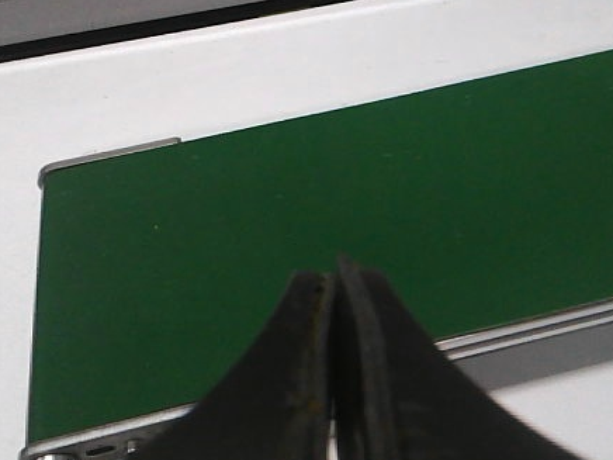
(1) Depth estimate for the point at (596,265), please. [meters]
Solution: 0.318 m
(2) Estimate depth: the point at (586,442). [meters]
Solution: 0.344 m
(3) Which is further into the scene, the point at (246,453) or the point at (392,7)?
Solution: the point at (392,7)
